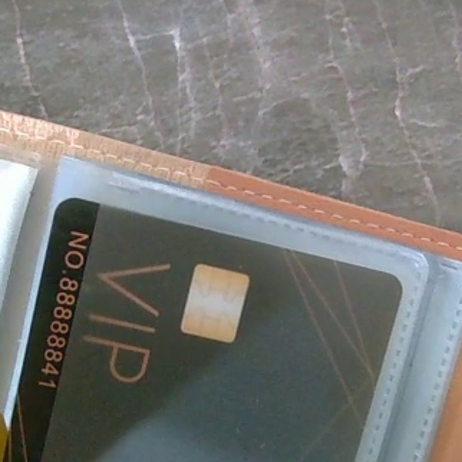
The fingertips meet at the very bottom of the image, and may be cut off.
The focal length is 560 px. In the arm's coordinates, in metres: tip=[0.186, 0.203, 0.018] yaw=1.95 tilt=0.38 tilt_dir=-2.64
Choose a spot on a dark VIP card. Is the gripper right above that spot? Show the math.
Dark VIP card: at (230, 422)
Going straight down, the gripper lands at: (266, 438)
Error right in the picture ≈ -0.006 m
Error up in the picture ≈ 0.004 m
Picture right, in the arm's axes = (cos(yaw), sin(yaw)) = (cos(1.95), sin(1.95)) = (-0.370, 0.929)
Picture up, in the arm's axes = (-sin(yaw), cos(yaw)) = (-0.929, -0.370)
Move = error right × picture right + error up × picture up = -0.006 × (-0.370, 0.929) + 0.004 × (-0.929, -0.370) = (-0.001, -0.007) m
Target = tip + move = (0.186, 0.203) + (-0.001, -0.007) = (0.185, 0.196) m
Distance to move = √((-0.001)² + (-0.007)²) = 0.007 m
Lined up (within 0.02 m)? 0.007 < 0.02, so yes
